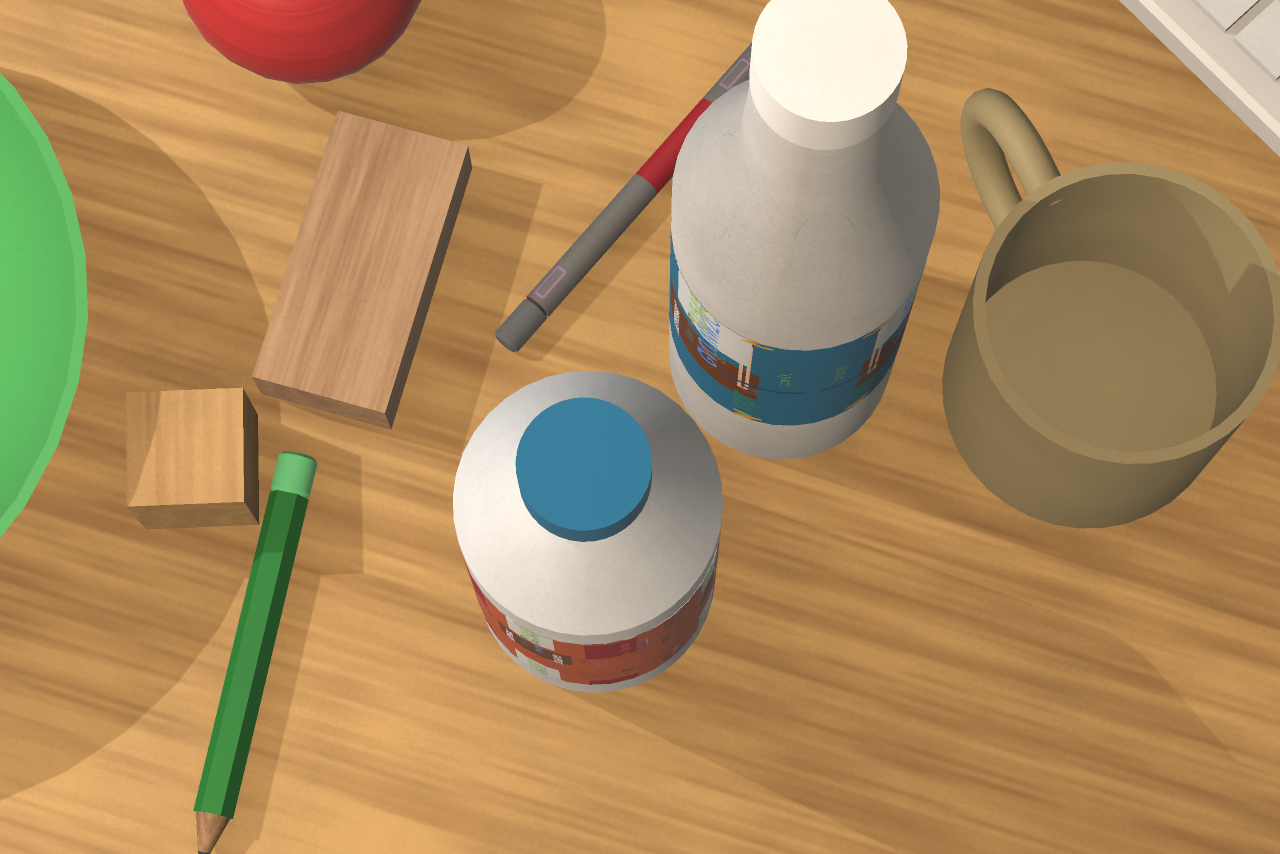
Along the camera's viewing axis, the pencil at column 253, row 646 is 0.77 m out.
The pencil at column 253, row 646 and point column 505, row 563 sit about 0.12 m from each other.
In camera coordinates, point column 505, row 563 has a depth of 0.68 m.
The scene depth at point column 949, row 373 is 0.78 m.
